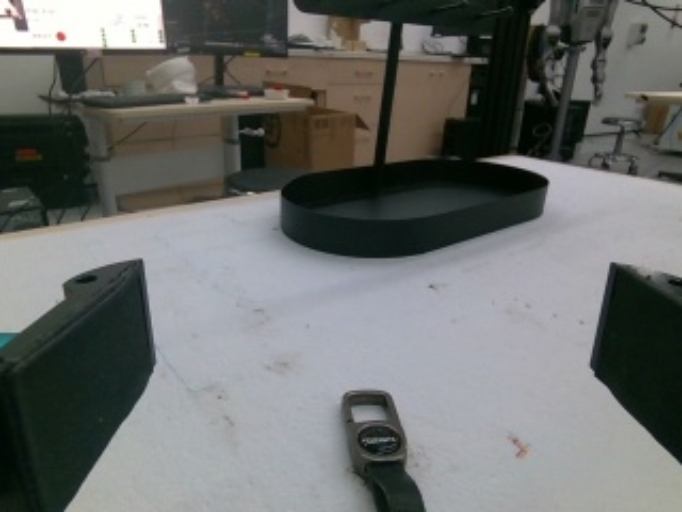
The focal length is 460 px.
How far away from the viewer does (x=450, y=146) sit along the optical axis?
10.875ft

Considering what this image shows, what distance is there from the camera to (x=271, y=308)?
270mm

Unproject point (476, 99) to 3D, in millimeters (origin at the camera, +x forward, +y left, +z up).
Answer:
(3522, -1020, 1184)

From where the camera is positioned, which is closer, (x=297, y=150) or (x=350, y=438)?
(x=350, y=438)

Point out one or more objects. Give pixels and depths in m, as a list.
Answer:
- clip (376,438): 0.169 m

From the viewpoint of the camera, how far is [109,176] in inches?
65.60

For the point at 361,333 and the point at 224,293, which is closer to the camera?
the point at 361,333

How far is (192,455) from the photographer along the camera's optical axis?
16.7cm

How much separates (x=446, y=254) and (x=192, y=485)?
0.836ft

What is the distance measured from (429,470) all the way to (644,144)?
16.931 ft

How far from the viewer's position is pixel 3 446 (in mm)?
52

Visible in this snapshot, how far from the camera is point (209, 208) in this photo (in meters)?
0.449

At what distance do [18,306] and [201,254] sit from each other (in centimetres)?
11.9

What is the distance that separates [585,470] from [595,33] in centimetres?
378.4

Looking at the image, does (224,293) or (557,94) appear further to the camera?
(557,94)

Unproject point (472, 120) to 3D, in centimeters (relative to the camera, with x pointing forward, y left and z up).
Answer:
(313.7, -87.9, 91.1)

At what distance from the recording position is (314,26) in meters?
2.759

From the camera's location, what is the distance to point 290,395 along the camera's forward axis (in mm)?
200
